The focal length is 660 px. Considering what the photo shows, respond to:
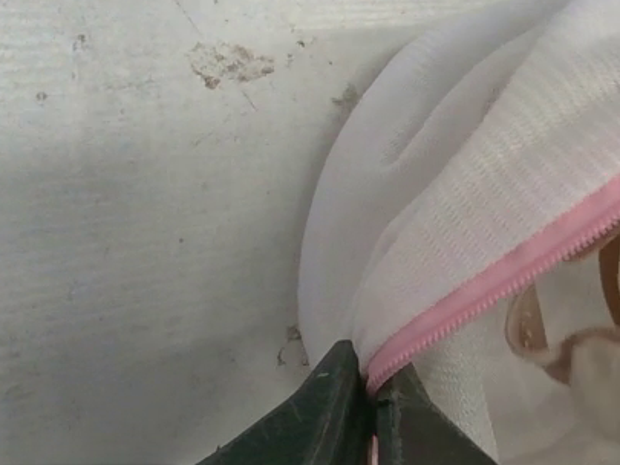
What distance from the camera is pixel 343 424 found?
96mm

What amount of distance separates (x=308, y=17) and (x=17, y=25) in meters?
0.070

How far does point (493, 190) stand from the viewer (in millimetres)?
114

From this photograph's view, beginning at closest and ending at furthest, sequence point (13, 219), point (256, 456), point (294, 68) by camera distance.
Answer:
point (256, 456) → point (13, 219) → point (294, 68)

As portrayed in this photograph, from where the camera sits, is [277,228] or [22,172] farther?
[277,228]

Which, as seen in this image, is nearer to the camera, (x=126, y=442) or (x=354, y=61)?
(x=126, y=442)

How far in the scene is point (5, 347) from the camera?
15.5 centimetres

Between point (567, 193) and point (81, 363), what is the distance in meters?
0.119

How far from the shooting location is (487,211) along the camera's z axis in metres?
0.112

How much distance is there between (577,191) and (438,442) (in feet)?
0.155

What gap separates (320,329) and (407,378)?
0.229 ft

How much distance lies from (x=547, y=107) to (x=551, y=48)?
0.053 feet

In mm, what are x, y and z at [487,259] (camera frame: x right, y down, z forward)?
(30, 4, 107)

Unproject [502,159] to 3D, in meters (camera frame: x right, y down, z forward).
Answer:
(0.035, -0.013, 0.116)

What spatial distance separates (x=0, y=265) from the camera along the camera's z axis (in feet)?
0.503

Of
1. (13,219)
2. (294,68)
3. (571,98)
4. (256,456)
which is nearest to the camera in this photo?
(256,456)

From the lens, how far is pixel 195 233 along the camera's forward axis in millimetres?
174

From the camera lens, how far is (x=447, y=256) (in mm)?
113

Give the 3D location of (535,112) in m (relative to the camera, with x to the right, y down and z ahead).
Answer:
(0.041, -0.022, 0.118)

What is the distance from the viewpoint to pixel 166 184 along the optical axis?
0.169 m

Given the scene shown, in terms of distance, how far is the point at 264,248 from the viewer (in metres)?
0.183

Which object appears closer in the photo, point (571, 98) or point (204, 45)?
point (571, 98)
